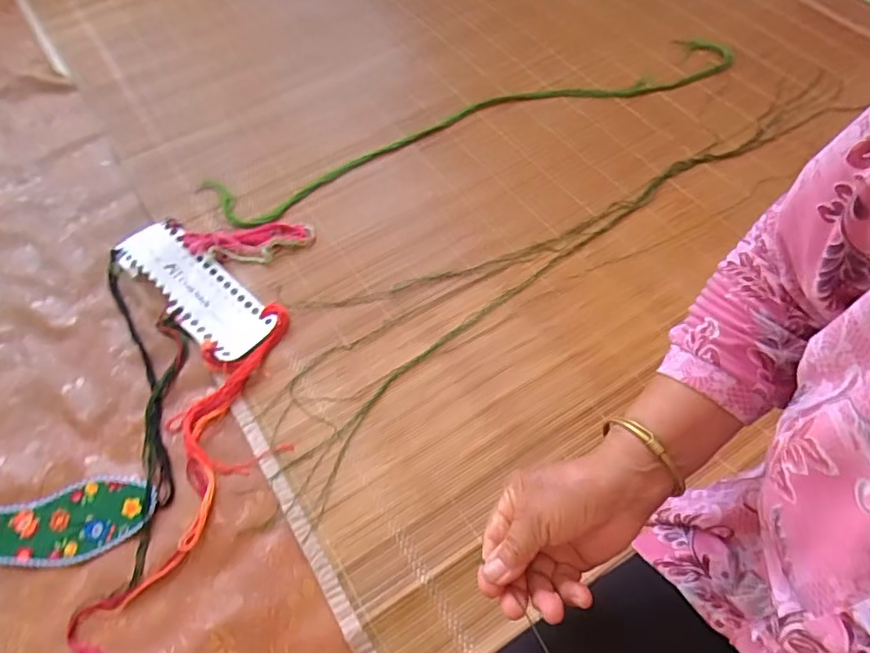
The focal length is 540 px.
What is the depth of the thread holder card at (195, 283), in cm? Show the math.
Edges: (136, 232), (257, 345)
Real span ≈ 20.3 cm
Span in pixels = √((257 − 136)² + (345 − 232)²) = 166 px
Depth = focal length × real span ÷ span in pixels = 540 × 20.3 ÷ 166 = 66.0 cm
